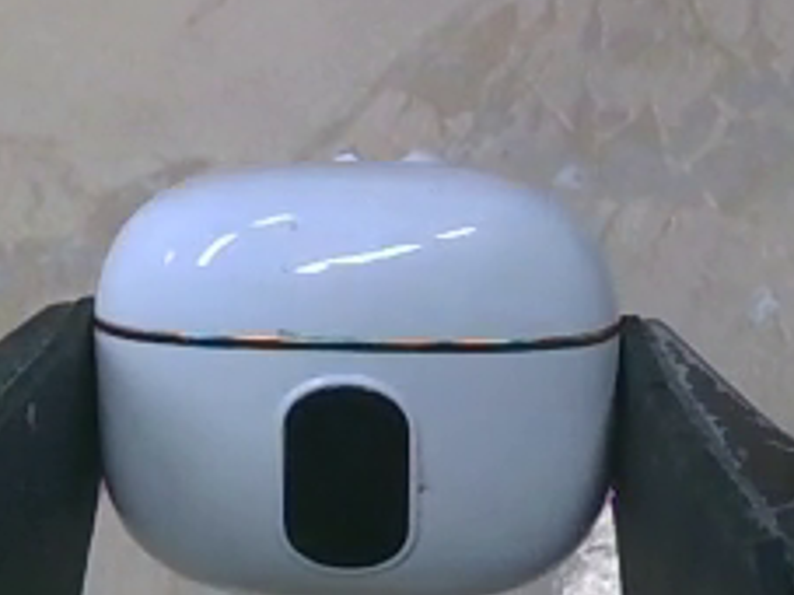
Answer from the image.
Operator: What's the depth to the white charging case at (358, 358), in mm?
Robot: 129 mm.
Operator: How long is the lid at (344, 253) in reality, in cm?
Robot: 4.9 cm.
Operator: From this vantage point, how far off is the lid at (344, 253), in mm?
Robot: 131 mm.
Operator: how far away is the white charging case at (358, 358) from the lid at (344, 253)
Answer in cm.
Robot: 1.0 cm.
